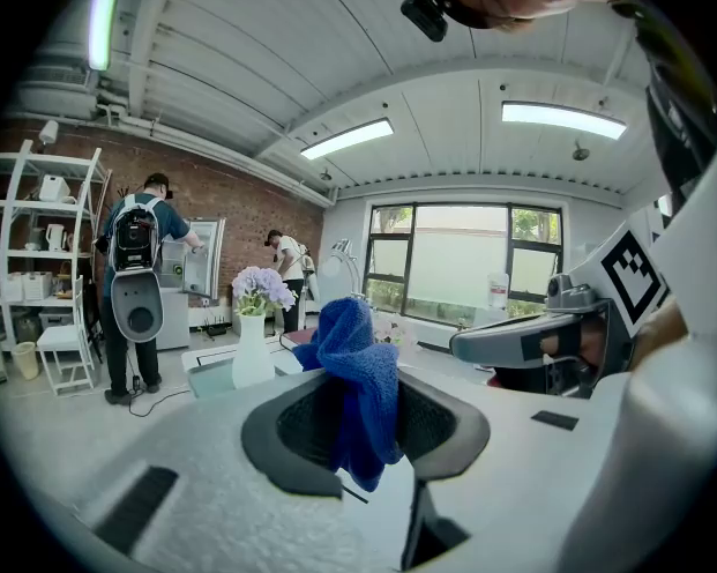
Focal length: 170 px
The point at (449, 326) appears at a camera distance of 268.1 centimeters.
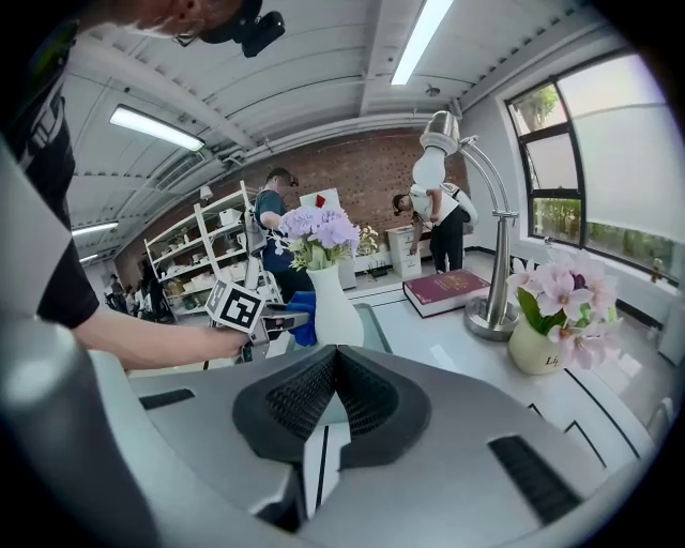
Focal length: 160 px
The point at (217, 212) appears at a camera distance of 243.0 centimeters.
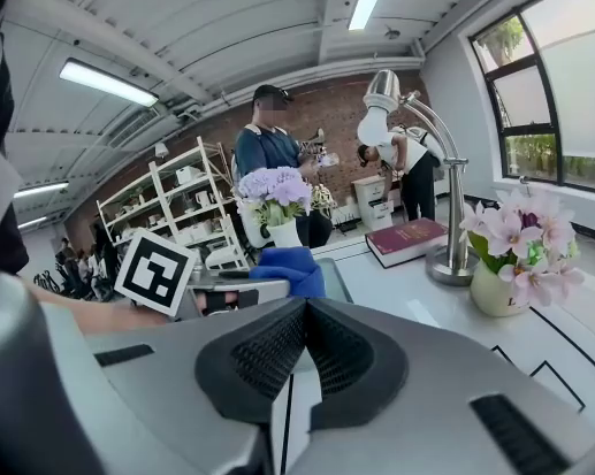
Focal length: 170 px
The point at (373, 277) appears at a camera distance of 41.6 centimeters.
